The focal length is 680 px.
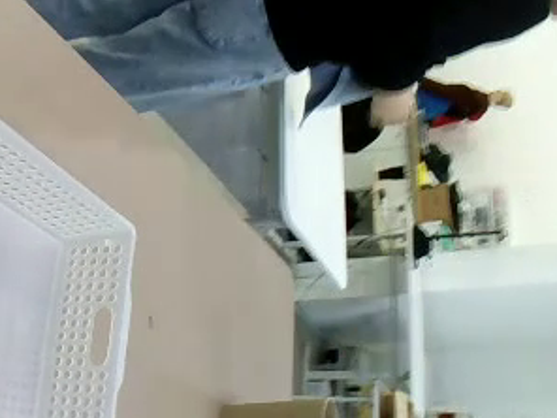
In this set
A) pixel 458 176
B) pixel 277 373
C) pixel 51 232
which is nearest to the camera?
pixel 51 232

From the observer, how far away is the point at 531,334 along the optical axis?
4306mm

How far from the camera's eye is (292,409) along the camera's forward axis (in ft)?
2.979

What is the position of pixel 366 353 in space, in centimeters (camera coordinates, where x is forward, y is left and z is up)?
(420.3, -56.2, -89.1)

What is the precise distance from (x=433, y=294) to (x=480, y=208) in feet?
2.036

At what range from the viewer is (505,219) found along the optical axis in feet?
13.562

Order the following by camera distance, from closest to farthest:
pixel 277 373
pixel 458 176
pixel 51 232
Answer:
pixel 51 232, pixel 277 373, pixel 458 176

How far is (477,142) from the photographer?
4.303 m

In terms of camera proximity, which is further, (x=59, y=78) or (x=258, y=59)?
(x=258, y=59)

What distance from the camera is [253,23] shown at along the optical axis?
110.8cm

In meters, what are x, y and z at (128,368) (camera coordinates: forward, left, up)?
(0.700, 0.158, -0.169)

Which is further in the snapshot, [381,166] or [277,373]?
[381,166]

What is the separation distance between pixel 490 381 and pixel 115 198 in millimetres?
4112

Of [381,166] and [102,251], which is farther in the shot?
[381,166]

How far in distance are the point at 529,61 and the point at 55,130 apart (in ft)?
13.605

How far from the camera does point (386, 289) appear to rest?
3.938 metres

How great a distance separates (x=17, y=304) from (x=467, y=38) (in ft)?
2.822

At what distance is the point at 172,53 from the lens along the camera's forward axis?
1157 millimetres

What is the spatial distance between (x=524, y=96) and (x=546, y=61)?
0.944 ft

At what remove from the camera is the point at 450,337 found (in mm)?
4492

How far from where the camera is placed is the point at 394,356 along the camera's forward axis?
3979 mm

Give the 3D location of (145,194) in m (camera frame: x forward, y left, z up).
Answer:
(0.779, 0.153, 0.017)

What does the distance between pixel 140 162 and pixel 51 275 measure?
21.8 centimetres
